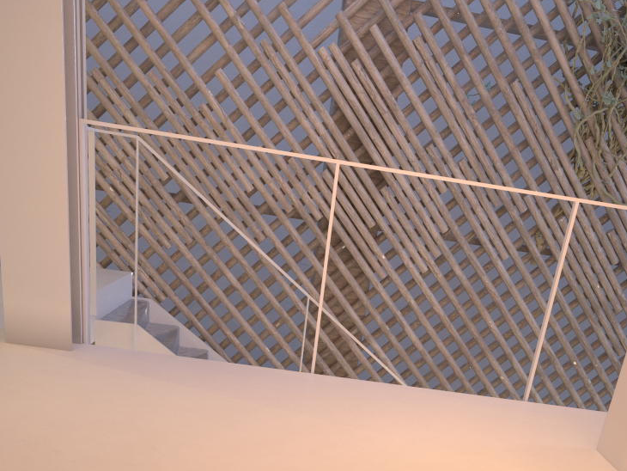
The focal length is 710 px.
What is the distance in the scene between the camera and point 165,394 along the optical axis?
147 centimetres

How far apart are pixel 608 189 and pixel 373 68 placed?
3.63 feet

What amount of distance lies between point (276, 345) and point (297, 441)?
1.96m

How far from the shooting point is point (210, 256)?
3118 millimetres

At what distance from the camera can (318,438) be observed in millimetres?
1313

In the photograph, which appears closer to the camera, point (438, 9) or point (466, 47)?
point (438, 9)

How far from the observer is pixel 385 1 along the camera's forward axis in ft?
10.2

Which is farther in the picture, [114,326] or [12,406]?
[114,326]

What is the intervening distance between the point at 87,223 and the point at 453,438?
1.01 meters

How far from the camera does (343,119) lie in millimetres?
3224

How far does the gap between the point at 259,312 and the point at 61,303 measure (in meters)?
1.49

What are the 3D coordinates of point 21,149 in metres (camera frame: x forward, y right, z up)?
(1.69, -0.61, 0.16)

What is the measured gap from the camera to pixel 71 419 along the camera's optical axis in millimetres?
1250

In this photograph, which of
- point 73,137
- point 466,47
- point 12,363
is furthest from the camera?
point 466,47

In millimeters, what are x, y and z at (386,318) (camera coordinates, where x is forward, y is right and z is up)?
(4736, 466, -501)

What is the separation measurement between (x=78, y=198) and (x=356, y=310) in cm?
172

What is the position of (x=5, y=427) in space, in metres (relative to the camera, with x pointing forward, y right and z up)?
(1.17, -0.52, -0.30)

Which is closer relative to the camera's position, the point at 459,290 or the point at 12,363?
the point at 12,363

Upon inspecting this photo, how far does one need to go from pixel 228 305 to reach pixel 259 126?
26.7 inches

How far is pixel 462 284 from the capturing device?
3.24 meters

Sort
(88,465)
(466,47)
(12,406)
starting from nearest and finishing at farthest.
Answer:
(88,465), (12,406), (466,47)

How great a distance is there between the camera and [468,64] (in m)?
3.17

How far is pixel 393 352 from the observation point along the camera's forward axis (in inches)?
187
